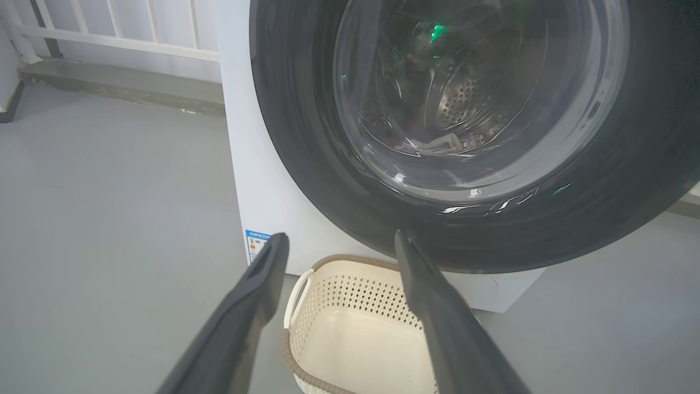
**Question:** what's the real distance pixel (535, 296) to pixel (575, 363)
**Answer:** 15.5 cm.

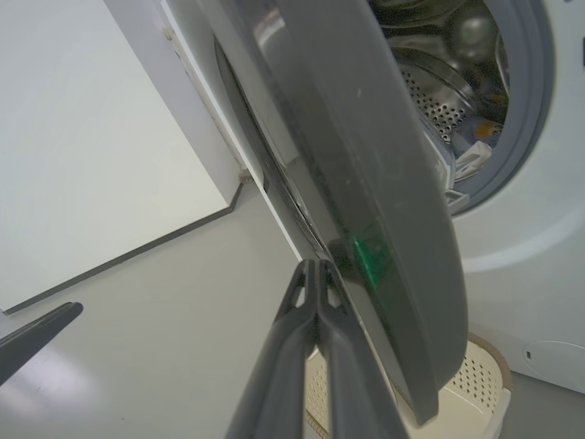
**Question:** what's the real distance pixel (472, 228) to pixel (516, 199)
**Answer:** 6.3 cm.

